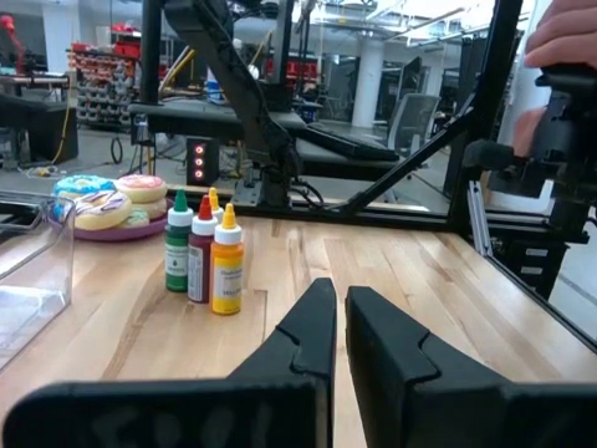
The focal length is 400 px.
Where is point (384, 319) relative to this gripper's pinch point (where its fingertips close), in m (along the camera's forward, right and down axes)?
(-0.028, 0.005, -0.001)

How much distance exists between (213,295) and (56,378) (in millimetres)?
160

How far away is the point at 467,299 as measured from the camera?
533 millimetres

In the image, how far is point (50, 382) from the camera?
0.322 m

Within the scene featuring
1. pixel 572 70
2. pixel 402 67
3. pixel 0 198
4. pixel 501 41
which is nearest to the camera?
pixel 572 70

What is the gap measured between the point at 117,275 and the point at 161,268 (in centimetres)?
5.3

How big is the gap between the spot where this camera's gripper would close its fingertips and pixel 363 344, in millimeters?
26

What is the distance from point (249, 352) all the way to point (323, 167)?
0.738m

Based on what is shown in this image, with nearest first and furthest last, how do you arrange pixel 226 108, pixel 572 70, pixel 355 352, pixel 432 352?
pixel 432 352 < pixel 355 352 < pixel 572 70 < pixel 226 108

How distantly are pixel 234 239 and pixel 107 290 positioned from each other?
0.572 ft

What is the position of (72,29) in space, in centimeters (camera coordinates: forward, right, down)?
(452.6, -251.5, -216.9)

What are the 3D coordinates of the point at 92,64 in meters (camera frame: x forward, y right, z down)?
(4.425, -2.242, -1.741)

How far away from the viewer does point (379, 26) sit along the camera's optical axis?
13.578 feet

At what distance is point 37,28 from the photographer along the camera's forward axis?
4495 millimetres

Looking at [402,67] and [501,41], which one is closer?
[501,41]

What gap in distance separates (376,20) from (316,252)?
414.9 cm

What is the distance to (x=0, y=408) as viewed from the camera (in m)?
0.294

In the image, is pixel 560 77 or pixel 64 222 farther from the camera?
pixel 64 222

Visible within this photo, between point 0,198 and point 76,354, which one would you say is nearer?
point 76,354

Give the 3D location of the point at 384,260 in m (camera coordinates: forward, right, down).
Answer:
(0.632, 0.137, 0.058)

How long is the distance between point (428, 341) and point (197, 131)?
105.3cm

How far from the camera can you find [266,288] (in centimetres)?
51.1

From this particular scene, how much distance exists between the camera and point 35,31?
4.505 m

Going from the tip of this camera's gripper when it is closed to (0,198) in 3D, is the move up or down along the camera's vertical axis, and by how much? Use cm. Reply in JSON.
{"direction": "up", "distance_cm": 5.6}

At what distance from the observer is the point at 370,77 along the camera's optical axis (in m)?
4.335

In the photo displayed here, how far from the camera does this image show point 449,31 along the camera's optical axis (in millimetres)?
4128

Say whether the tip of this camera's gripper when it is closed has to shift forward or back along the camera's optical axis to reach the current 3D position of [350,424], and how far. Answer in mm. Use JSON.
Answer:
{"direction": "forward", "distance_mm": 203}
